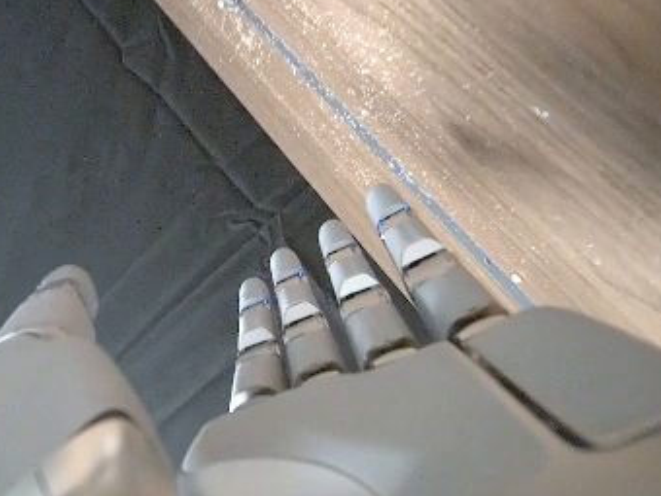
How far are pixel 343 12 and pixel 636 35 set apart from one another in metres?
0.133

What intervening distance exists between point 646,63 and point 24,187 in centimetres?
79.6

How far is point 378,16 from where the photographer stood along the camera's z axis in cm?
19.8

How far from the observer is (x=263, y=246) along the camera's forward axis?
0.570 meters

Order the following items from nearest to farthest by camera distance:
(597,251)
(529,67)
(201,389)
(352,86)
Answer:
(529,67), (597,251), (352,86), (201,389)

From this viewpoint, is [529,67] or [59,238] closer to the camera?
[529,67]

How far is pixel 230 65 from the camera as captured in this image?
51.7 cm

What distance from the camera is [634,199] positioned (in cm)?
15.3

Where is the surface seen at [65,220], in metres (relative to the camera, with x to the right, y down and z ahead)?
(-0.421, -0.041, 0.621)

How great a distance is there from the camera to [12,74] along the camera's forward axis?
0.730m

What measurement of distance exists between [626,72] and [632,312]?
10.0 cm

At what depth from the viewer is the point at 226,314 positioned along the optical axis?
1.801ft

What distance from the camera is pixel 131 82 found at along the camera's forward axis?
0.681 meters

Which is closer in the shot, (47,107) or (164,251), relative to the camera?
(164,251)

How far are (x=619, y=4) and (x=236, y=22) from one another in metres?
0.332

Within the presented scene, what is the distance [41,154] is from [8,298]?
0.232m

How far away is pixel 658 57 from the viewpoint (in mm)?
119

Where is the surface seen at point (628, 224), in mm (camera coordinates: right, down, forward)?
(93, -6, 163)

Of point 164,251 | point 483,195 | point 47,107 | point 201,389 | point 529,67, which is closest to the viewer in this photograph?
point 529,67

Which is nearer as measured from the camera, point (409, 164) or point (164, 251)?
point (409, 164)

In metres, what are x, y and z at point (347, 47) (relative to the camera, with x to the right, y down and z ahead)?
(0.006, -0.097, 0.239)

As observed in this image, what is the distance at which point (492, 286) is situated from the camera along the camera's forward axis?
0.291 m

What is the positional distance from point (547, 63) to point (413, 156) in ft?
0.388
